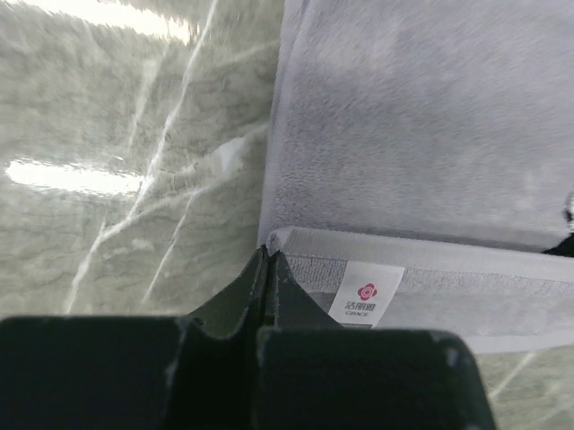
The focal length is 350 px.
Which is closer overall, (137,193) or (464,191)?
(137,193)

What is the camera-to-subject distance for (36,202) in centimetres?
14.1

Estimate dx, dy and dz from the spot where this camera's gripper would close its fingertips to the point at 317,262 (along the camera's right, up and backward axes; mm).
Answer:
(21, -5, -26)

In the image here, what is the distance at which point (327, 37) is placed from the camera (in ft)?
0.461

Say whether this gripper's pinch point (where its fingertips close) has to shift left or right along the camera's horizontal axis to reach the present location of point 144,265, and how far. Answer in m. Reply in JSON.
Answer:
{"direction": "left", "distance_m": 0.059}

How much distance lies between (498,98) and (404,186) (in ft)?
0.194

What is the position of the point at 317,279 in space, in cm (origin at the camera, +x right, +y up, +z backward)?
(1.6, -3.2, -17.8)

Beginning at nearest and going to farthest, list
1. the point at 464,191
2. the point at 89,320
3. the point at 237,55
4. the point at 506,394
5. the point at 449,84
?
the point at 89,320 < the point at 237,55 < the point at 449,84 < the point at 464,191 < the point at 506,394

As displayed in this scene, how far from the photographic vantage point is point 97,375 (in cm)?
3.1

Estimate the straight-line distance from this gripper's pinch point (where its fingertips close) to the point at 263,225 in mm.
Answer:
22

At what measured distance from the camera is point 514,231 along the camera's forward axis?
0.197m

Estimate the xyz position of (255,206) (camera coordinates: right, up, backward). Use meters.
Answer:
(-0.014, 0.005, -0.162)

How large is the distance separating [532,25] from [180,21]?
150mm

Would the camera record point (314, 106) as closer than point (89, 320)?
No

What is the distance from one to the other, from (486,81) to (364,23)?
0.215 ft

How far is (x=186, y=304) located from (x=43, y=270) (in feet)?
0.210

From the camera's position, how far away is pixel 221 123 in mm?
145

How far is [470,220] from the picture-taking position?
0.188m

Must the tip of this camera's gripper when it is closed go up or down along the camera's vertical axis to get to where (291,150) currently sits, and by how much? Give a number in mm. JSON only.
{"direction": "up", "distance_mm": 47}

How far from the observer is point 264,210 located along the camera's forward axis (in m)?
0.163

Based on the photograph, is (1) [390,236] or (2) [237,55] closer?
(2) [237,55]

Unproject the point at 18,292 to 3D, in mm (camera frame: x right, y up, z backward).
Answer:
(-117, -33, -152)

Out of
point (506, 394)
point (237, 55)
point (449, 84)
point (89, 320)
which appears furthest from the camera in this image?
point (506, 394)

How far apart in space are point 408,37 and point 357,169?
59 millimetres

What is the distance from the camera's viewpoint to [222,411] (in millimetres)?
58

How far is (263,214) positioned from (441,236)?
9.9 cm

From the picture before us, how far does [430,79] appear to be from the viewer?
15.5cm
